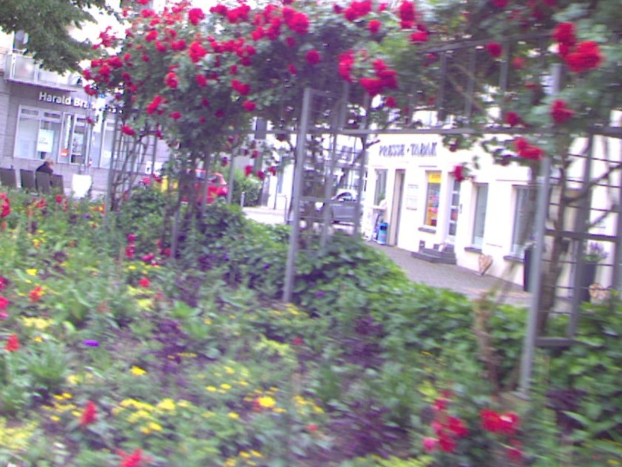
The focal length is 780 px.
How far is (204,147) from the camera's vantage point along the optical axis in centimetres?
775

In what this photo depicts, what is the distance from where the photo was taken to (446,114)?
4.88 m

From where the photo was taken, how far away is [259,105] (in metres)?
6.26

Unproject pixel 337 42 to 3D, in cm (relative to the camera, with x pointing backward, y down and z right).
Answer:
(-552, -132, 19)

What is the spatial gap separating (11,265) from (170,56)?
2493 millimetres

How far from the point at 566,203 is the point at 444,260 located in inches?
678

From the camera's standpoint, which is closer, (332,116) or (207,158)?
(332,116)

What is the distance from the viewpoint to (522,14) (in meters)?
4.15

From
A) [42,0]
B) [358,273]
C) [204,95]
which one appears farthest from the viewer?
[42,0]

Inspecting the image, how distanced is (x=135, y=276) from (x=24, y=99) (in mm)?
25845

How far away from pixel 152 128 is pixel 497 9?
13.2ft

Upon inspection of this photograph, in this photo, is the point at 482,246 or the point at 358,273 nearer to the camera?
the point at 358,273

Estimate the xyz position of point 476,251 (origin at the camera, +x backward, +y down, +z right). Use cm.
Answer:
(-1980, 41, 408)

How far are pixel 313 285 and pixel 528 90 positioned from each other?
2.30 metres

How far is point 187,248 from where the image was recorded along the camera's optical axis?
25.5ft

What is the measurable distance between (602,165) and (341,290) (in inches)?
84.8

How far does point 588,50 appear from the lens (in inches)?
129

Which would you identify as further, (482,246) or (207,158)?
(482,246)

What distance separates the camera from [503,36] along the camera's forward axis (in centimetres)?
411

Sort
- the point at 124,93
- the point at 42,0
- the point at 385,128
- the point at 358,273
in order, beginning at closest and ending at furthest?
the point at 385,128 → the point at 358,273 → the point at 124,93 → the point at 42,0

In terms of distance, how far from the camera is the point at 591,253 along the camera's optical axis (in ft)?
12.8

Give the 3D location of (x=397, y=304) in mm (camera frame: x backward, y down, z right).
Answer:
(-5029, 420, 536)

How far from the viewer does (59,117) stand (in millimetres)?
30764
